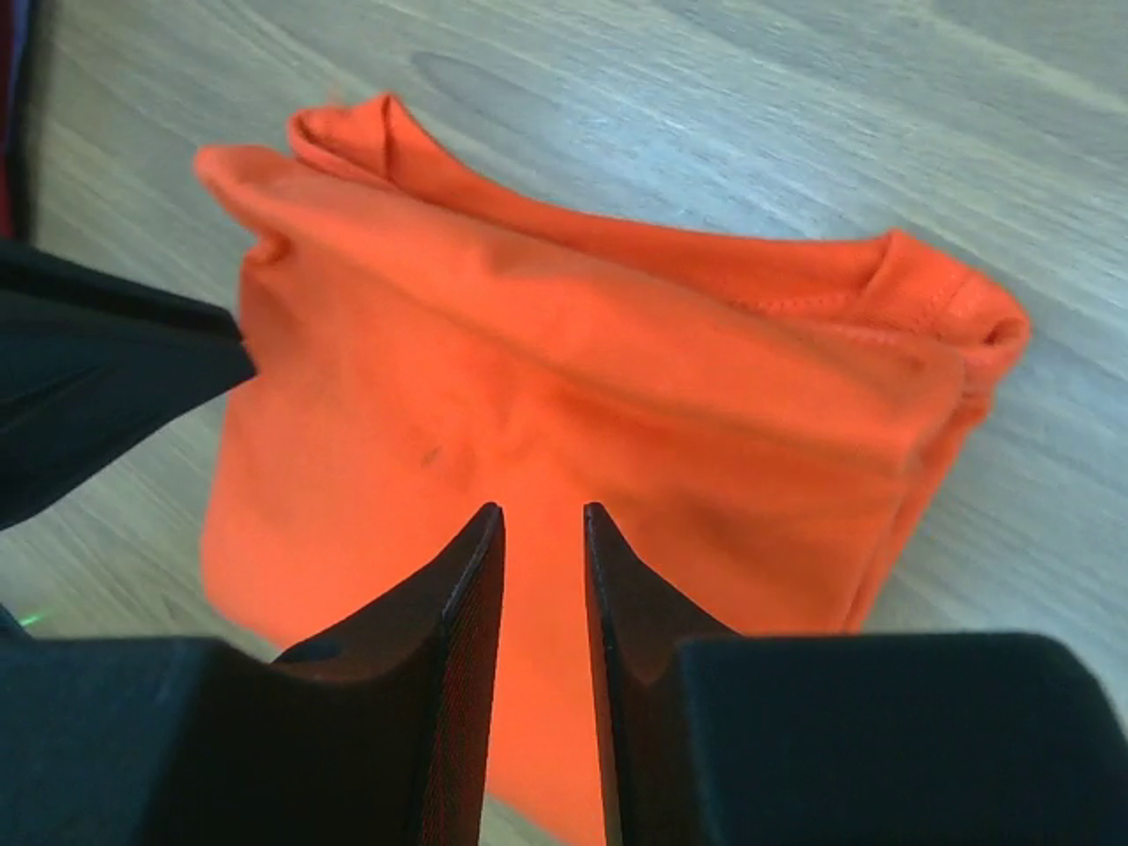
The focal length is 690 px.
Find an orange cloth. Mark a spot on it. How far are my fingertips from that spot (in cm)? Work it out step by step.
Where the fingertips would meet: pixel (540, 518), depth ≈ 14.9 cm
Orange cloth: pixel (550, 415), depth ≈ 21.0 cm
Forward = object depth − fingertip depth = 21.0 − 14.9 = 6.1 cm
Right of the fingertips ≈ 0.1 cm
Down from the fingertips ≈ -2.3 cm
Distance = √(forward² + right² + down²) = √(6.1² + 0.1² + (-2.3)²) = 6.5 cm
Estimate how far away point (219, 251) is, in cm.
29.2
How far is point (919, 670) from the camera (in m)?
0.033
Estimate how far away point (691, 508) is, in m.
0.197
